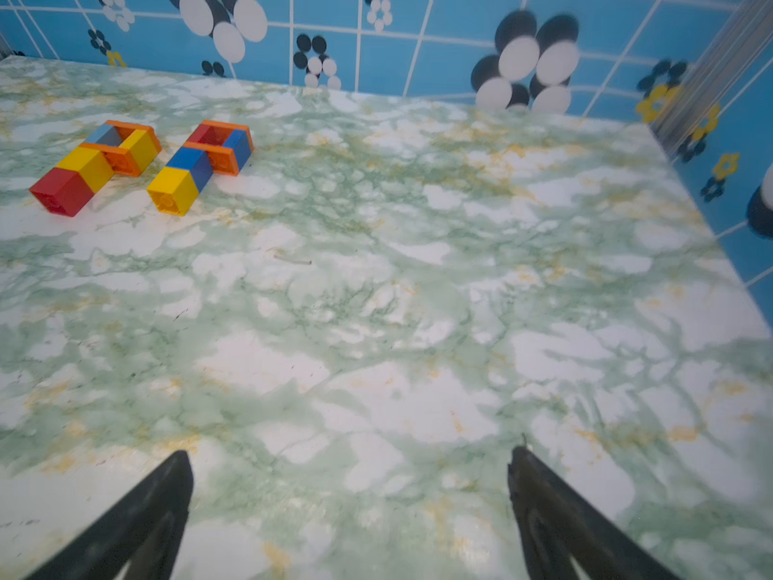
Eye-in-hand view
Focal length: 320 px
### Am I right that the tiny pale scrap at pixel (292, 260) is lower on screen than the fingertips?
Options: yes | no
no

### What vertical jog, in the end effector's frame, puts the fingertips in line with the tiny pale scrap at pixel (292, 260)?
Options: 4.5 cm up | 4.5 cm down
4.5 cm down

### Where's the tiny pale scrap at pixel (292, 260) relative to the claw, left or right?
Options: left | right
left

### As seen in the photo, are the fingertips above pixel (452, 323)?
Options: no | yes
no

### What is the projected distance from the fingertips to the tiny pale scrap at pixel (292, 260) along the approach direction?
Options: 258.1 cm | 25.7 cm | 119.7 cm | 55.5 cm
25.7 cm

